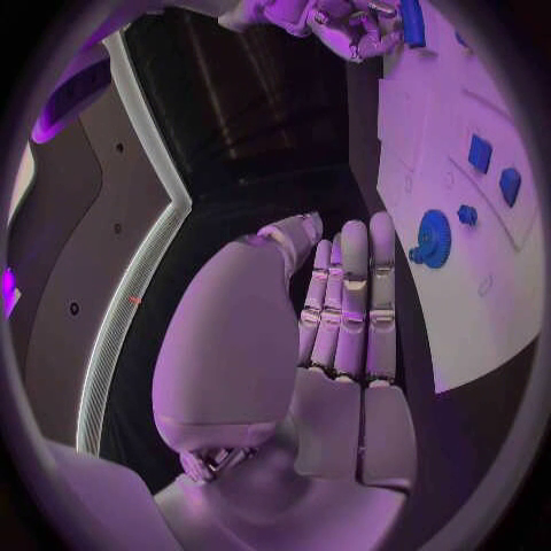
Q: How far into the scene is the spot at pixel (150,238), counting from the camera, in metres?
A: 1.243
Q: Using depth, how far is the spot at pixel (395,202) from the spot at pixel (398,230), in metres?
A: 0.045
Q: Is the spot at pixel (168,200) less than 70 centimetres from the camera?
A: Nope.
